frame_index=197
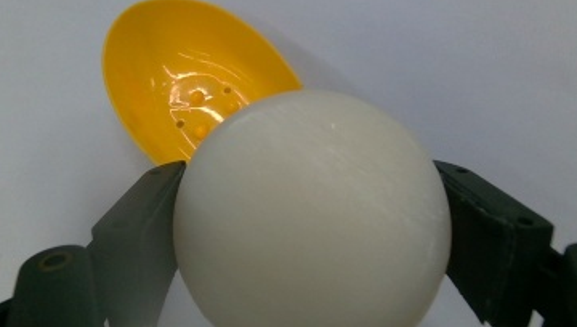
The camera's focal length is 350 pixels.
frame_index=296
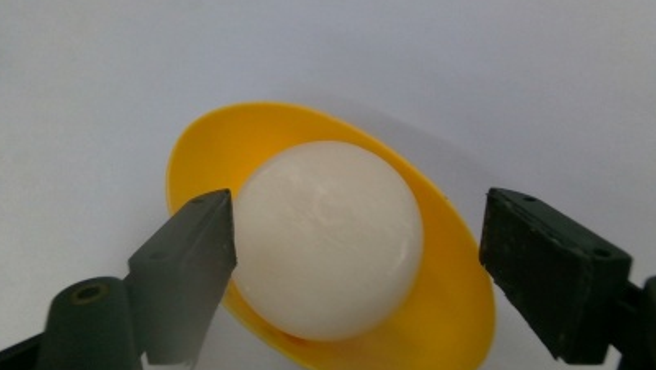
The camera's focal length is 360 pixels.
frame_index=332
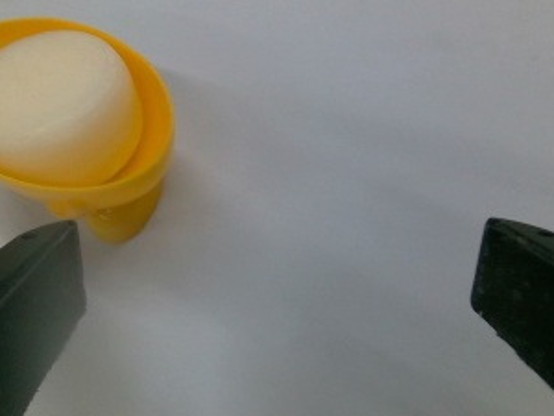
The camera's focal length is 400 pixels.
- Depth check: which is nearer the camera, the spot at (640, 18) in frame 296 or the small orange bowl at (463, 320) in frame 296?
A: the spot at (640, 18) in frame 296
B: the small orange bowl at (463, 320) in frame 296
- B: the small orange bowl at (463, 320) in frame 296
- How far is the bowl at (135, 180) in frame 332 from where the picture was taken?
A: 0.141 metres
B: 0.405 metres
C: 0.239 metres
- A: 0.141 metres
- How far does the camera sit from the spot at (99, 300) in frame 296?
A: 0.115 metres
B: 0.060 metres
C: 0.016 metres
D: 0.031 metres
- B: 0.060 metres
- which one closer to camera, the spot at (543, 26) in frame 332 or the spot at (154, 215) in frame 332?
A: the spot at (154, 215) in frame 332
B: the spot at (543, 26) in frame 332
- A: the spot at (154, 215) in frame 332
